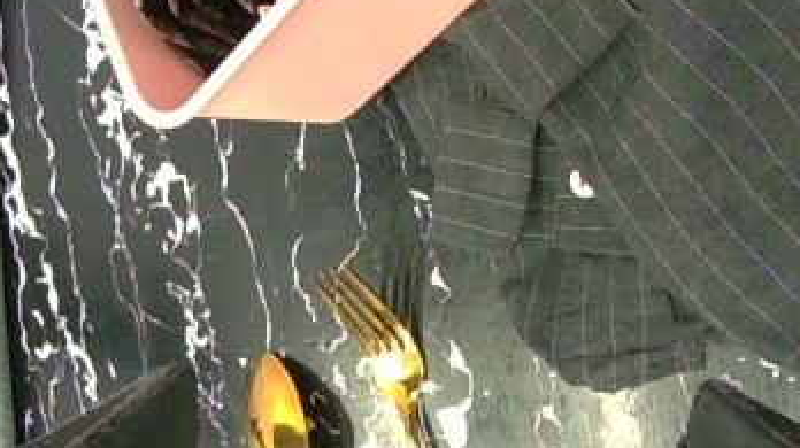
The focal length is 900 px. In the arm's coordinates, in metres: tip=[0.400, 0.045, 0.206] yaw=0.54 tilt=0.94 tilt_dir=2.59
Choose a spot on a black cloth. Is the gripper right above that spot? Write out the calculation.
Black cloth: at (704, 145)
Where the gripper would land: (709, 304)
Error right in the picture ≈ -0.001 m
Error up in the picture ≈ 0.049 m
Picture right, in the arm's axes = (cos(yaw), sin(yaw)) = (cos(0.54), sin(0.54)) = (0.858, 0.514)
Picture up, in the arm's axes = (-sin(yaw), cos(yaw)) = (-0.514, 0.858)
Move = error right × picture right + error up × picture up = -0.001 × (0.858, 0.514) + 0.049 × (-0.514, 0.858) = (-0.026, 0.042) m
Goal = tip + move = (0.400, 0.045) + (-0.026, 0.042) = (0.374, 0.087) m
Distance to move = √((-0.026)² + 0.042²) = 0.049 m
Lined up (within 0.02 m)? 0.049 ≥ 0.02, so no
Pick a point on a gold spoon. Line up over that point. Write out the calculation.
Gold spoon: at (277, 410)
Where the gripper would land: (709, 304)
Error right in the picture ≈ -0.210 m
Error up in the picture ≈ -0.062 m
Picture right, in the arm's axes = (cos(yaw), sin(yaw)) = (cos(0.54), sin(0.54)) = (0.858, 0.514)
Picture up, in the arm's axes = (-sin(yaw), cos(yaw)) = (-0.514, 0.858)
Move = error right × picture right + error up × picture up = -0.210 × (0.858, 0.514) + (-0.062) × (-0.514, 0.858) = (-0.148, -0.161) m
Goal = tip + move = (0.400, 0.045) + (-0.148, -0.161) = (0.252, -0.116) m
Distance to move = √((-0.148)² + (-0.161)²) = 0.219 m
Already lined up (within 0.02 m)? 0.219 ≥ 0.02, so no
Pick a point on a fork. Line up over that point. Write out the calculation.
Fork: at (398, 368)
Where the gripper would land: (709, 304)
Error right in the picture ≈ -0.142 m
Error up in the picture ≈ -0.037 m
Picture right, in the arm's axes = (cos(yaw), sin(yaw)) = (cos(0.54), sin(0.54)) = (0.858, 0.514)
Picture up, in the arm's axes = (-sin(yaw), cos(yaw)) = (-0.514, 0.858)
Move = error right × picture right + error up × picture up = -0.142 × (0.858, 0.514) + (-0.037) × (-0.514, 0.858) = (-0.103, -0.105) m
Goal = tip + move = (0.400, 0.045) + (-0.103, -0.105) = (0.297, -0.060) m
Distance to move = √((-0.103)² + (-0.105)²) = 0.147 m
Already lined up (within 0.02 m)? 0.147 ≥ 0.02, so no
